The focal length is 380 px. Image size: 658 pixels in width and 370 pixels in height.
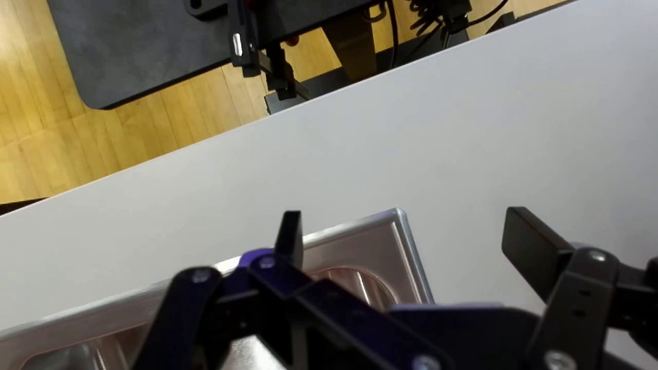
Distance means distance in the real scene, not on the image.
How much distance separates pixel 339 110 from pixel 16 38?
143.4 centimetres

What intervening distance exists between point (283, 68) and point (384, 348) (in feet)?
1.18

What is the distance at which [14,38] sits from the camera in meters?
1.23

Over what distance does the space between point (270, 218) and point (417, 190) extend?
133 mm

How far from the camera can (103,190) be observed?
1.185ft

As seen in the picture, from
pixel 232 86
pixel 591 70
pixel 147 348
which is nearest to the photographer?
pixel 147 348

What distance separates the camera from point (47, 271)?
14.81 inches

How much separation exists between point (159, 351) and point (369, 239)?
0.841 ft

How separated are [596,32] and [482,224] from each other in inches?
6.86

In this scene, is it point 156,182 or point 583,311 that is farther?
point 156,182

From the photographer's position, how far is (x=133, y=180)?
35.6 cm

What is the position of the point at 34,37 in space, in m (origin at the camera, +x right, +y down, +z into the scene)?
(-0.961, -0.482, 1.219)

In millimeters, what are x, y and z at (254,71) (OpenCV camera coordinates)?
(-69, -102, 333)

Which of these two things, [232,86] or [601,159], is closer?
[601,159]

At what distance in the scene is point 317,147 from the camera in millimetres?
331

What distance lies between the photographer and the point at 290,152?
0.33 metres

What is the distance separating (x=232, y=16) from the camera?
1.049ft

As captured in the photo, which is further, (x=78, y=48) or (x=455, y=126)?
(x=78, y=48)

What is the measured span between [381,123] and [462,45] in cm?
9.1

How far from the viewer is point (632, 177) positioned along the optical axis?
0.983 ft

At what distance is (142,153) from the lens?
1190 millimetres

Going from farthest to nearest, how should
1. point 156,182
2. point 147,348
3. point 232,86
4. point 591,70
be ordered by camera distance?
point 232,86
point 156,182
point 591,70
point 147,348

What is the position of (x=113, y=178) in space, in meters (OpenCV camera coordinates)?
(-0.208, -0.007, 0.359)
